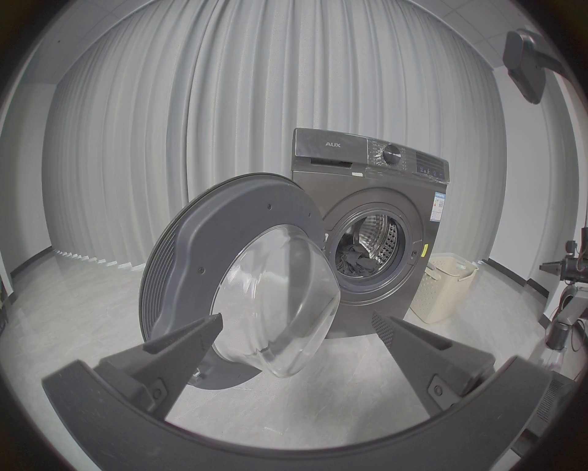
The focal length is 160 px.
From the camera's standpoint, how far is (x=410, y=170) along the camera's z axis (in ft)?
1.366

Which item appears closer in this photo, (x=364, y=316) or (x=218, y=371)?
(x=218, y=371)

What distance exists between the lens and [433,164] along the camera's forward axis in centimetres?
41.6

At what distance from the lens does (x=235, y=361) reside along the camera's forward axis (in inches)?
8.68

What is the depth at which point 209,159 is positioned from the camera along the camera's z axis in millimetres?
861

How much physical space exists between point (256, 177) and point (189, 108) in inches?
39.84

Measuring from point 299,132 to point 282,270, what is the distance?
372 mm

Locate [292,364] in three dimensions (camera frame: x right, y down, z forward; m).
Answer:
(0.000, 0.209, 0.215)

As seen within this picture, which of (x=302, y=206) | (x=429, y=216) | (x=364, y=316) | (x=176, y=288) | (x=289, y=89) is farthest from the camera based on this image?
(x=289, y=89)

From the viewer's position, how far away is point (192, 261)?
0.152 metres

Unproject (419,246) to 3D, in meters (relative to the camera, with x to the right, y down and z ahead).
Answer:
(0.497, 0.044, 0.524)

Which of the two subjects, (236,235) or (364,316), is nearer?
(236,235)

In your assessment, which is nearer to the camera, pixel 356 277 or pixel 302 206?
pixel 302 206

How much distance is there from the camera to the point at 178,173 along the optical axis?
843mm

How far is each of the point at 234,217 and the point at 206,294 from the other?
0.100m

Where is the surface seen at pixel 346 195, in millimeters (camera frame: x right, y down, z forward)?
(158, -117, 454)

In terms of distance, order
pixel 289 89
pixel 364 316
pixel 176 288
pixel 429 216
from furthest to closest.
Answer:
pixel 289 89, pixel 364 316, pixel 429 216, pixel 176 288

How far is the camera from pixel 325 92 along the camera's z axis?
761mm

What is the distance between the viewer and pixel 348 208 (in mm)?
474

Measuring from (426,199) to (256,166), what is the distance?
34.36 inches

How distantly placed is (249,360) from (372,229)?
69.3cm

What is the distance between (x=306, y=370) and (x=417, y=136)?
155.4cm

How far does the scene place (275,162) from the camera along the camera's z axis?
0.898 m
